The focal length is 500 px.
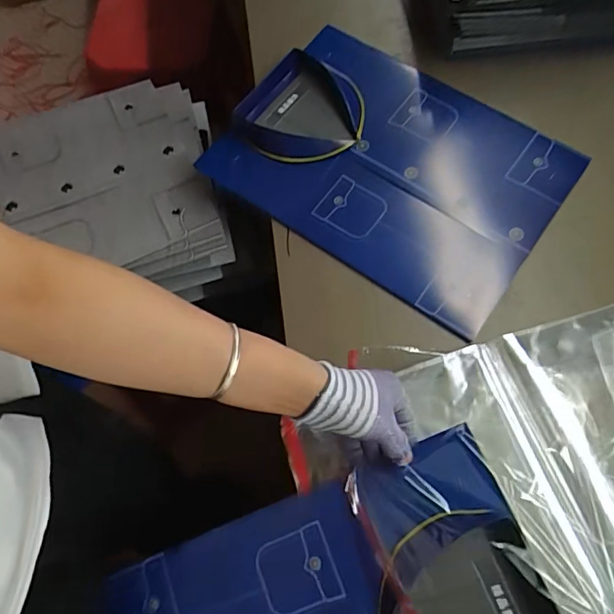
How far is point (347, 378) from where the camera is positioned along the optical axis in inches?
15.83

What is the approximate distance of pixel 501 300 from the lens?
1.755 ft

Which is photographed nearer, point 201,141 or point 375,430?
point 375,430

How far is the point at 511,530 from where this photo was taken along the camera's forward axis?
394 mm

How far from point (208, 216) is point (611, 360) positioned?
1.548ft

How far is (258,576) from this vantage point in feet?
1.50

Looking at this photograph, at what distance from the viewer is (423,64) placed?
658 mm

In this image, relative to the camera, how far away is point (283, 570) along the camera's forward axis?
1.485 feet

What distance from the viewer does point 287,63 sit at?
636 millimetres

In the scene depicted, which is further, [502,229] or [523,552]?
[502,229]

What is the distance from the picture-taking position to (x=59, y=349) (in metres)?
0.33

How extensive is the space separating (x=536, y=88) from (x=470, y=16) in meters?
0.19

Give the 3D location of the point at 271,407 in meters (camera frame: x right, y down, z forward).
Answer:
(-0.028, 0.078, 0.391)

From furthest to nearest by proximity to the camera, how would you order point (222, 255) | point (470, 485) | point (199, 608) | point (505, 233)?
point (222, 255) > point (505, 233) > point (199, 608) > point (470, 485)

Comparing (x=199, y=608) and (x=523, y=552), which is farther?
(x=199, y=608)

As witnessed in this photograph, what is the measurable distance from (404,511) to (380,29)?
0.65m

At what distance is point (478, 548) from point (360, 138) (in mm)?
456

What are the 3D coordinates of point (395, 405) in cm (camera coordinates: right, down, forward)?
(7.7, 8.6, 43.5)

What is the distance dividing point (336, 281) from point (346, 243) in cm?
4.9

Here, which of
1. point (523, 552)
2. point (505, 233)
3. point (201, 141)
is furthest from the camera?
point (201, 141)

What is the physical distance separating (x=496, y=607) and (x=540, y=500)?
9.1 centimetres

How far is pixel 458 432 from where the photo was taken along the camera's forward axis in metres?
0.44

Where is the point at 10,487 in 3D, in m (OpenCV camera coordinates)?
(-0.211, 0.128, 0.355)
